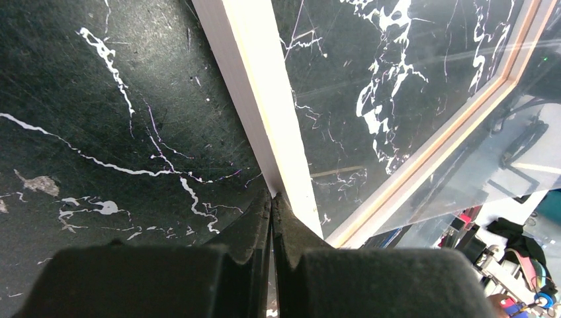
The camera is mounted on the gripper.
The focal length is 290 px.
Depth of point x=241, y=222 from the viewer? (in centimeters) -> 10.0cm
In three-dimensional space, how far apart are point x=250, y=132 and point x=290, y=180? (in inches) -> 1.2in
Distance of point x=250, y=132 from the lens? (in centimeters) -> 12.5cm
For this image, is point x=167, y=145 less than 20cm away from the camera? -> yep
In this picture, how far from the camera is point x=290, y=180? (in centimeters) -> 13.8cm
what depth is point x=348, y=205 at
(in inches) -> 9.6in
